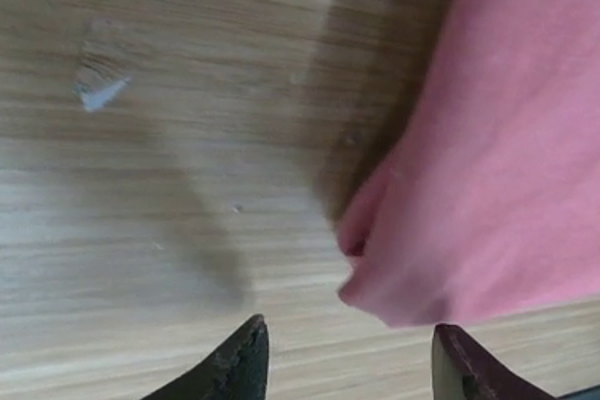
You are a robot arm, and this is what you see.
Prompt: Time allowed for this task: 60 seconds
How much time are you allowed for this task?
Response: I am allowed 60 seconds for this task.

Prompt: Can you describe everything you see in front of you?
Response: I see a piece of pink fabric on the right, lying on a light wood-grain surface with a few specks and a pale mark at the upper left. Two dark gripper fingers reach in from the bottom edge, near the fabric's corner. There are soft shadows across the surface.

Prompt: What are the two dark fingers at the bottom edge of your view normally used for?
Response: They are normally used for gripping and holding objects.

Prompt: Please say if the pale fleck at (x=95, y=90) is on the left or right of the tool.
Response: left

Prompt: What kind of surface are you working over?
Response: You are looking at a light brown surface with a wood-grain pattern.

